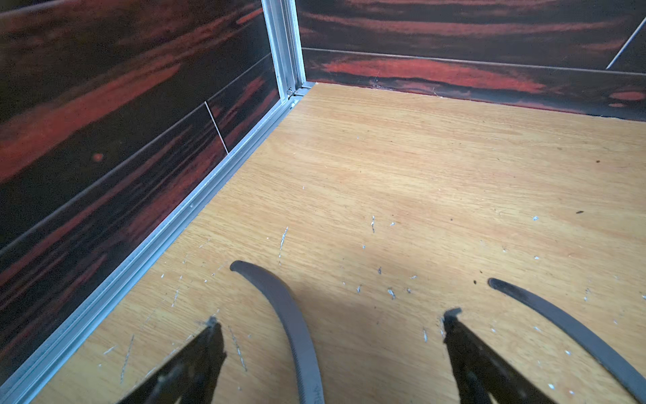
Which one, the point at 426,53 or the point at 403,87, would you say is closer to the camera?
the point at 426,53

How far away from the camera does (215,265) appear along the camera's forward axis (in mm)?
202

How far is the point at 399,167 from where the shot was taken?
0.27 m

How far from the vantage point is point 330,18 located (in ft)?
1.14

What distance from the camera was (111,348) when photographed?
0.17 m

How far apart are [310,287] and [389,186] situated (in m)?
0.13

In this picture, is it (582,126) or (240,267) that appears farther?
(582,126)

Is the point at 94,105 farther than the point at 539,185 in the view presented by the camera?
No

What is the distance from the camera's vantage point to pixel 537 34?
0.28 m

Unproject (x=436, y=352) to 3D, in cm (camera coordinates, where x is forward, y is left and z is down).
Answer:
(15.1, -7.0, 9.2)

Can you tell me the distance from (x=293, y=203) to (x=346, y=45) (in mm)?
279

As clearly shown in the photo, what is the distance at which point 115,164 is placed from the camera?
235mm

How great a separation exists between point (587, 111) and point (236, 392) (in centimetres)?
51.7

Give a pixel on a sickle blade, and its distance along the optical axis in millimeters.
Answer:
(279,301), 177 millimeters

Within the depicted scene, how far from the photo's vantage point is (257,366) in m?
0.15

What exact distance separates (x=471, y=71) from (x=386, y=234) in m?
0.29

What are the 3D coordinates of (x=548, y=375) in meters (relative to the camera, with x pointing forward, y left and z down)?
(0.140, -0.135, 0.099)

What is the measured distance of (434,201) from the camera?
23.1 cm
